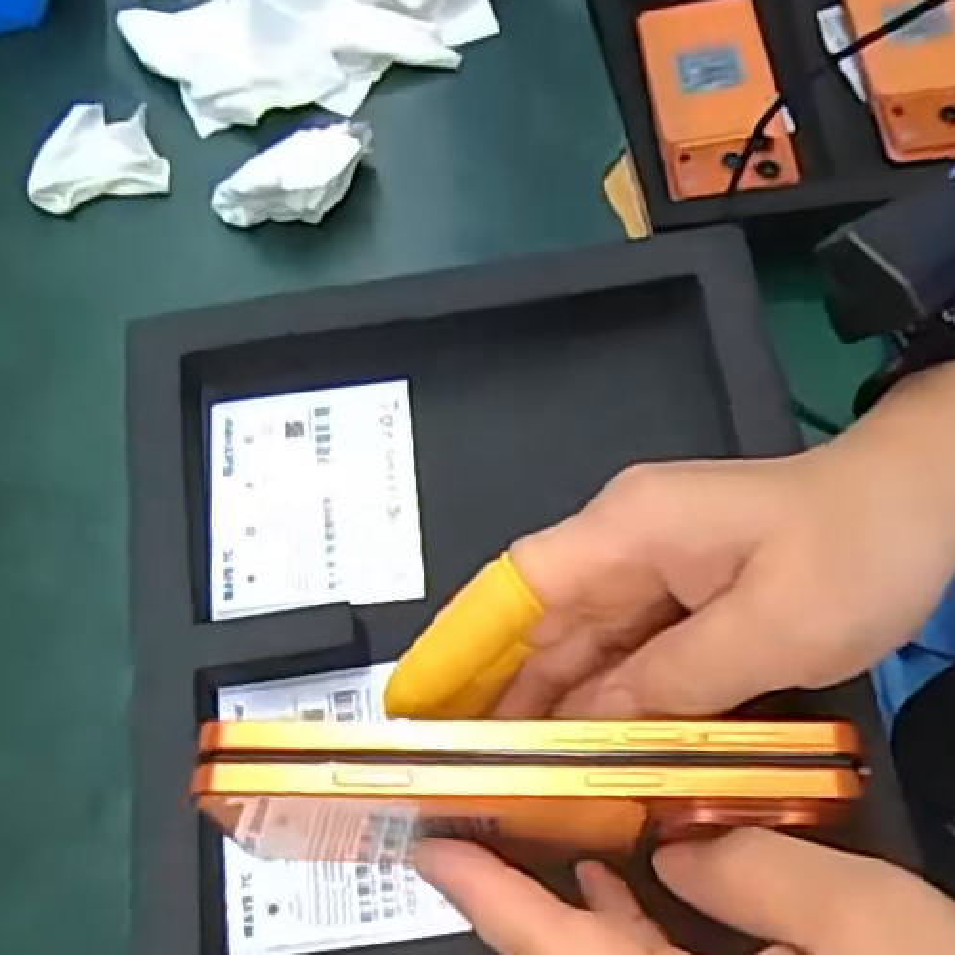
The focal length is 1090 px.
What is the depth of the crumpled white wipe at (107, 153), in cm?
45.0
